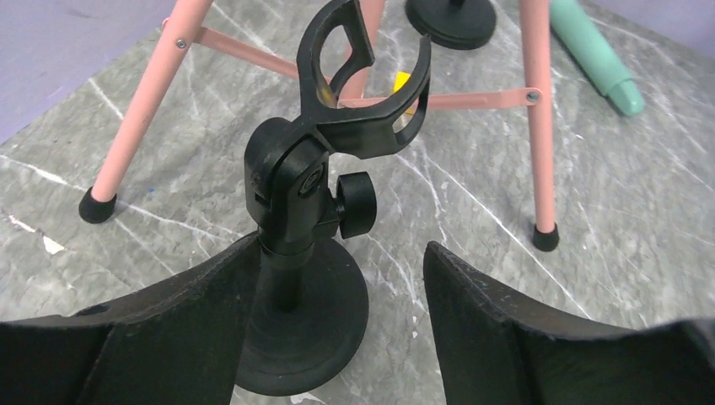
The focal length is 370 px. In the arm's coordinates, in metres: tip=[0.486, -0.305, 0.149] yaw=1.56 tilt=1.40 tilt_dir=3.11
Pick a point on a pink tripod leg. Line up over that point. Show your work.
Pink tripod leg: pixel (132, 128)
Spot straight below the gripper: (341, 247)
Gap right in the image ≈ -0.121 m
Gap up in the image ≈ 0.081 m
Image right, in the arm's axes = (cos(yaw), sin(yaw)) = (cos(1.56), sin(1.56)) = (0.011, 1.000)
Image up, in the arm's axes = (-sin(yaw), cos(yaw)) = (-1.000, 0.011)
Move = gap right · image right + gap up · image up = -0.121 · (0.011, 1.000) + 0.081 · (-1.000, 0.011) = (-0.082, -0.120) m
New position = tip + move = (0.486, -0.305) + (-0.082, -0.120) = (0.404, -0.425) m
Length of the move = √((-0.082)² + (-0.120)²) = 0.145 m
Lined up to begin with (within 0.02 m)? 0.145 ≥ 0.02, so no
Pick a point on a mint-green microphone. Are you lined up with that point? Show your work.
Mint-green microphone: pixel (592, 51)
Spot straight below the gripper: (341, 247)
Gap right in the image ≈ 0.286 m
Gap up in the image ≈ 0.299 m
Image right, in the arm's axes = (cos(yaw), sin(yaw)) = (cos(1.56), sin(1.56)) = (0.011, 1.000)
Image up, in the arm's axes = (-sin(yaw), cos(yaw)) = (-1.000, 0.011)
Move = gap right · image right + gap up · image up = 0.286 · (0.011, 1.000) + 0.299 · (-1.000, 0.011) = (-0.296, 0.289) m
New position = tip + move = (0.486, -0.305) + (-0.296, 0.289) = (0.190, -0.016) m
Length of the move = √((-0.296)² + 0.289²) = 0.414 m
Lined up (within 0.02 m)? 0.414 ≥ 0.02, so no
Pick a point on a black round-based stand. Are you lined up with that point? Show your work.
Black round-based stand: pixel (458, 21)
Spot straight below the gripper: (341, 247)
Gap right in the image ≈ 0.131 m
Gap up in the image ≈ 0.325 m
Image right, in the arm's axes = (cos(yaw), sin(yaw)) = (cos(1.56), sin(1.56)) = (0.011, 1.000)
Image up, in the arm's axes = (-sin(yaw), cos(yaw)) = (-1.000, 0.011)
Move = gap right · image right + gap up · image up = 0.131 · (0.011, 1.000) + 0.325 · (-1.000, 0.011) = (-0.324, 0.135) m
New position = tip + move = (0.486, -0.305) + (-0.324, 0.135) = (0.162, -0.170) m
Length of the move = √((-0.324)² + 0.135²) = 0.351 m
Lined up (within 0.02 m)? 0.351 ≥ 0.02, so no
